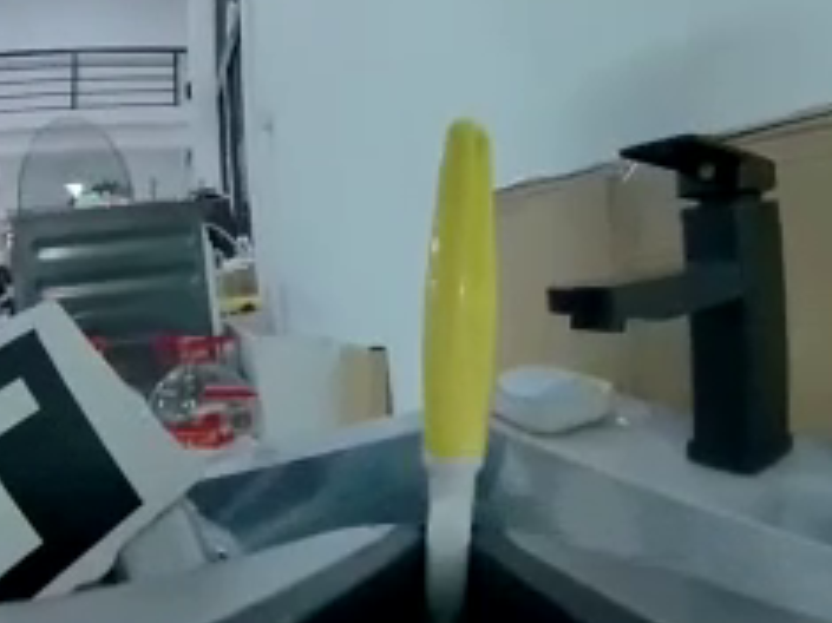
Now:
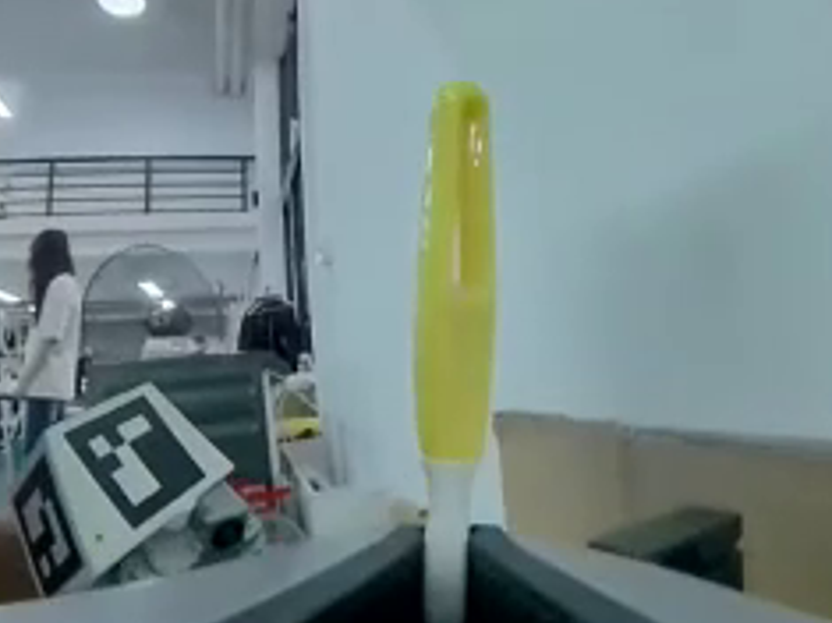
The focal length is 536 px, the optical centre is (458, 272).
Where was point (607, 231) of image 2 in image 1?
out of view
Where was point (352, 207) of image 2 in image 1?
[296, 52]
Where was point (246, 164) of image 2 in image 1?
[178, 56]
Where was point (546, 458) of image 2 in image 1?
[527, 227]
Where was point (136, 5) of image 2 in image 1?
out of view
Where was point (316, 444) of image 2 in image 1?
[258, 315]
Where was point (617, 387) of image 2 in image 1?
[594, 135]
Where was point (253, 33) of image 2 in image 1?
out of view
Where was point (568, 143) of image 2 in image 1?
out of view
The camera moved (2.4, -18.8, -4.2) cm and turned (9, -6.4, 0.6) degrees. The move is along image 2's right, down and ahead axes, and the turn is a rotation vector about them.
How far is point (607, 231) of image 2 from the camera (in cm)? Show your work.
Same point in image 1: out of view, so can't triangulate
Depth by eye ~ 58.9 cm
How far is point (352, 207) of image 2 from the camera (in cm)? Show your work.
Same point in image 1: (296, 52)
Lens distortion: too large to triangulate
Depth by eye ~ 159.3 cm
